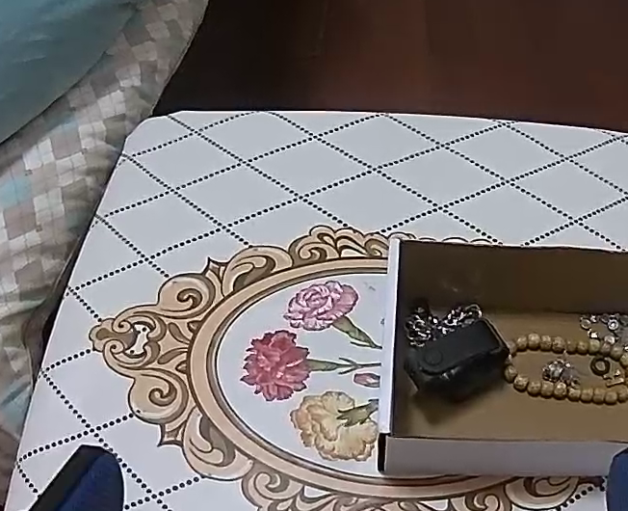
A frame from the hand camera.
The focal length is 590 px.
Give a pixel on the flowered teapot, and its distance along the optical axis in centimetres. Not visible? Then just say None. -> None
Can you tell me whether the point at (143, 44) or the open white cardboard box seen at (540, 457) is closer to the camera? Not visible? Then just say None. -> the open white cardboard box seen at (540, 457)
